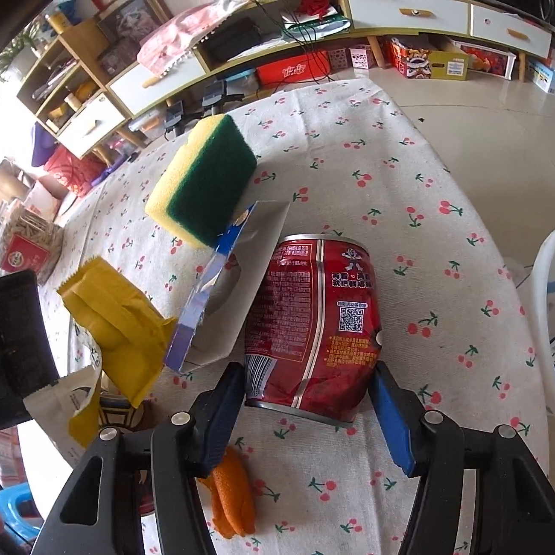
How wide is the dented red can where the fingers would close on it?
2.3 inches.
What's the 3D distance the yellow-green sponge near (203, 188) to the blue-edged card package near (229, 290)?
3.4 inches.
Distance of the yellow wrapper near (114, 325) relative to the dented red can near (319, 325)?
4.4 inches.
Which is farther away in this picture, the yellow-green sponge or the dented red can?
The yellow-green sponge.
